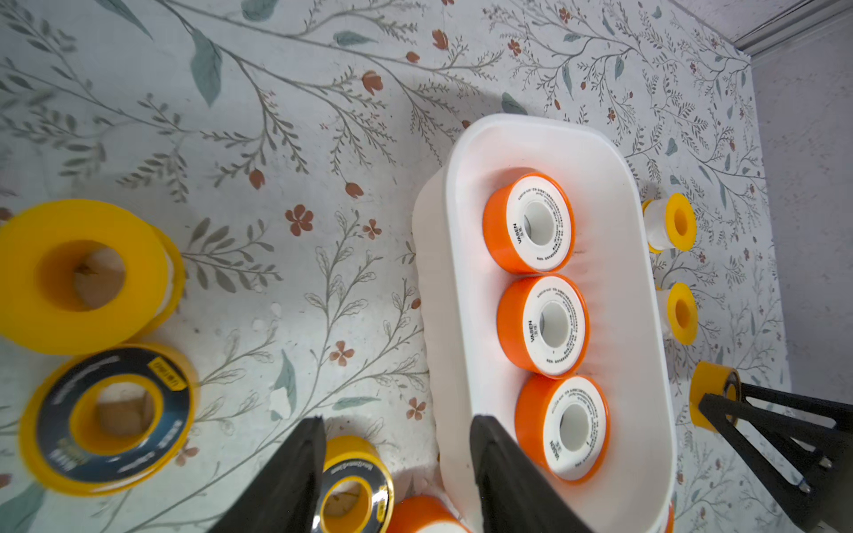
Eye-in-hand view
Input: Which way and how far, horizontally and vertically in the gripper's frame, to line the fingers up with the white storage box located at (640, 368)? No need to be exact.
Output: 170 mm right, 73 mm down
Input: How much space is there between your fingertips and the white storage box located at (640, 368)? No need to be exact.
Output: 210 mm
